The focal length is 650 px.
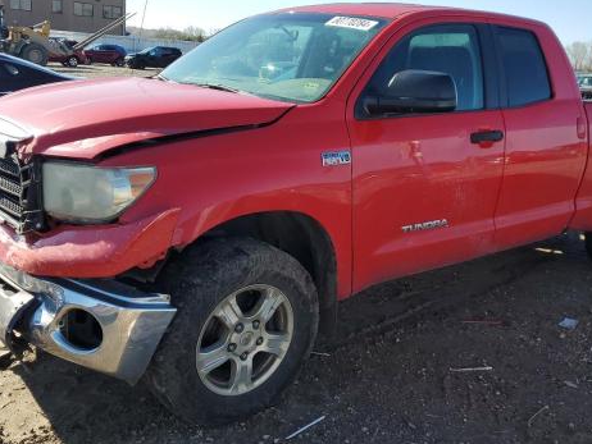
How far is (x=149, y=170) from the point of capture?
2591 mm

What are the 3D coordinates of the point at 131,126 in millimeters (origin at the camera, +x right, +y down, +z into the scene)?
(-669, -393, 2689)

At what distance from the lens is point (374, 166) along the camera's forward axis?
3231 millimetres

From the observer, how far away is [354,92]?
10.5 feet

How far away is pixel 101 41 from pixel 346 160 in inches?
2010

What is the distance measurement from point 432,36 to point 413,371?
75.8 inches

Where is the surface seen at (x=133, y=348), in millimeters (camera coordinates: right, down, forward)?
(-630, 494, 2604)

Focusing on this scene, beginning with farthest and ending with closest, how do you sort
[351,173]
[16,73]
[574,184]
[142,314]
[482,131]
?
[16,73] > [574,184] > [482,131] > [351,173] > [142,314]

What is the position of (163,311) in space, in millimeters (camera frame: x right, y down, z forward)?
(-524, 355, 2637)

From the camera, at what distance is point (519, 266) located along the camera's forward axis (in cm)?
554

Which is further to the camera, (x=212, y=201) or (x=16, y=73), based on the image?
(x=16, y=73)

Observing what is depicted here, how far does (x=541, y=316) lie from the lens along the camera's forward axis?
4.51 metres

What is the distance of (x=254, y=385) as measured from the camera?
310 centimetres

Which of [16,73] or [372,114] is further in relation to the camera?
[16,73]

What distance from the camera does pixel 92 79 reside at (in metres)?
3.77

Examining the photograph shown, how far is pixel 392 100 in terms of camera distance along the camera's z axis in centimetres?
321

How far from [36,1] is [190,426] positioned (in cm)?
7426

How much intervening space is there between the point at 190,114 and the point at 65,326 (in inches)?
39.4

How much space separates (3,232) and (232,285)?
39.8 inches

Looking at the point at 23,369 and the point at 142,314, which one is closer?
the point at 142,314

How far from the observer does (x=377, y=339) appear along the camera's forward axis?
158 inches

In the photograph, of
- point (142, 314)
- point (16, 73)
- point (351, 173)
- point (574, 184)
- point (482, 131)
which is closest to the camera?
point (142, 314)

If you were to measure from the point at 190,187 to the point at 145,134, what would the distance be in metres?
0.28
